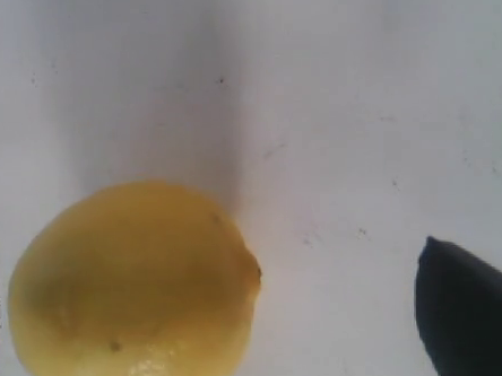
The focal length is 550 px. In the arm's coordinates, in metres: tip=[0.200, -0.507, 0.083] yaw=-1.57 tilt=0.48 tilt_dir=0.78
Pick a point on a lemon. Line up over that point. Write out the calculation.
Lemon: pixel (132, 299)
Going straight down, the gripper lands at: (218, 272)
Error right in the picture ≈ -0.015 m
Error up in the picture ≈ -0.005 m
Picture right, in the arm's axes = (cos(yaw), sin(yaw)) = (cos(-1.57), sin(-1.57)) = (0.001, -1.000)
Picture up, in the arm's axes = (-sin(yaw), cos(yaw)) = (1.000, 0.001)
Move = error right * picture right + error up * picture up = -0.015 * (0.001, -1.000) + (-0.005) * (1.000, 0.001) = (-0.005, 0.015) m
New position = tip + move = (0.200, -0.507) + (-0.005, 0.015) = (0.195, -0.492) m
Length of the move = sqrt((-0.005)^2 + 0.015^2) = 0.016 m
Lined up before the move (within 0.02 m)? 0.016 < 0.02, so yes
